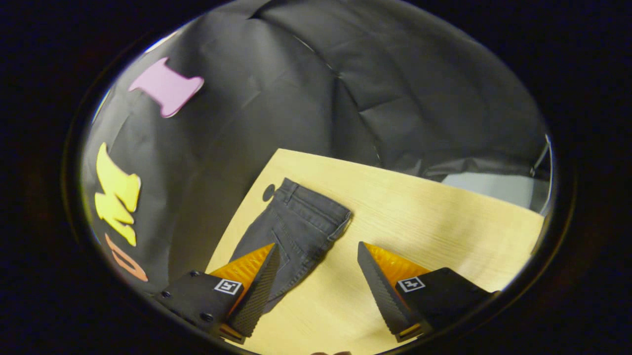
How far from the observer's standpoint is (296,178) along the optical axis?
0.371 m

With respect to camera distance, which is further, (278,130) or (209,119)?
(278,130)

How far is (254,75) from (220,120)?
0.215 m

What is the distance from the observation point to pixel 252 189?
0.508m

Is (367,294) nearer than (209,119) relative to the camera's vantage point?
Yes

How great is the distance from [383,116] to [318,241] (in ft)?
2.276

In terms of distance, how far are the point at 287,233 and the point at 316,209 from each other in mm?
79

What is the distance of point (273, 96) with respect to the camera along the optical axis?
47.5 cm

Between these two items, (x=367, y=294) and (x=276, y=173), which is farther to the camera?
(x=276, y=173)

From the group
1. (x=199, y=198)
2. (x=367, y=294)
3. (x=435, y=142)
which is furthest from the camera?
(x=435, y=142)

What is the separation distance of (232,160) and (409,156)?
0.845 meters

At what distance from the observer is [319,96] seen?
55.9 centimetres

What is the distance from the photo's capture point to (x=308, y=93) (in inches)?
21.05

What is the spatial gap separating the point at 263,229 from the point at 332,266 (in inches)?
7.79

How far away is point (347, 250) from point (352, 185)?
0.116 m

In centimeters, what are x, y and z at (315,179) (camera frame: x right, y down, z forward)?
(-0.3, -0.4, 32.5)

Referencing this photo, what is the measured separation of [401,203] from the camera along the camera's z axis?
0.605ft

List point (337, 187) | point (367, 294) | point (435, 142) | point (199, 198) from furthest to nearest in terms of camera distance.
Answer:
point (435, 142) > point (199, 198) > point (337, 187) > point (367, 294)

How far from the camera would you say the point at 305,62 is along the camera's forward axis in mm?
463

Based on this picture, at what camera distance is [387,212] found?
191 millimetres

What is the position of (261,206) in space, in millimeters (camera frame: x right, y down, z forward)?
(-148, 78, 406)

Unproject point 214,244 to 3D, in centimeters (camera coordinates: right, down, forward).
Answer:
(-39.5, 27.5, 47.2)

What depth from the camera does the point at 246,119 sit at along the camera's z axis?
45.4 centimetres
